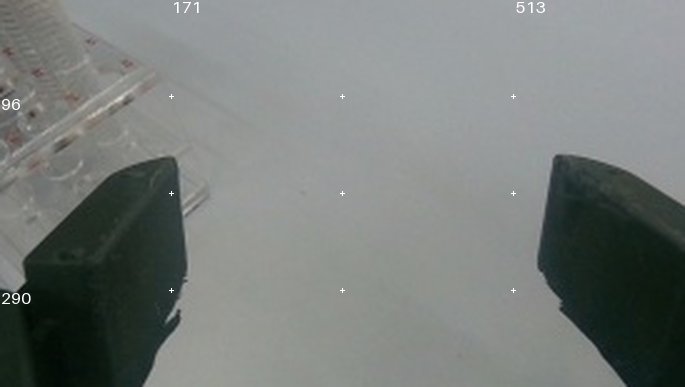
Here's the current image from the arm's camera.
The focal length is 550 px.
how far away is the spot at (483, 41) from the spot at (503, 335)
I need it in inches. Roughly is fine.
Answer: 7
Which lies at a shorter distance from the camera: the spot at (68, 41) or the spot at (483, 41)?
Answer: spot at (68, 41)
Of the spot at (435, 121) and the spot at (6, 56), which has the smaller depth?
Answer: spot at (6, 56)
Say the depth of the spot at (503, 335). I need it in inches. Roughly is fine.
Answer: 8
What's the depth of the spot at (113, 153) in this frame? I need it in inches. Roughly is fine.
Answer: 9
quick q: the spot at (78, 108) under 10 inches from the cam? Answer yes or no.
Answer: Yes.
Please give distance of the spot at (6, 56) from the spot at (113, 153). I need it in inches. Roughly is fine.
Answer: 2
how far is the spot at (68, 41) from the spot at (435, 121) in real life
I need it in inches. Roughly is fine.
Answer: 6
